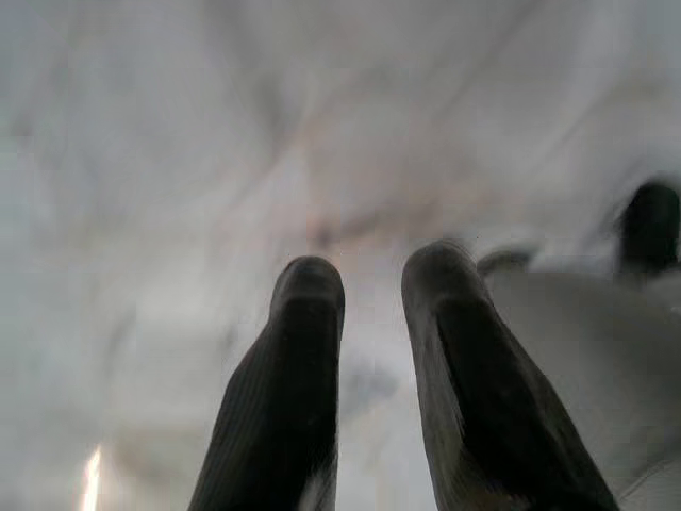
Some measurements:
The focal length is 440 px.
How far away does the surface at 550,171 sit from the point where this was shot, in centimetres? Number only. 57.4
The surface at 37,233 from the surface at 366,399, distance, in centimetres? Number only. 65.6
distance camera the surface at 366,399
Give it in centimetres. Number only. 66.0
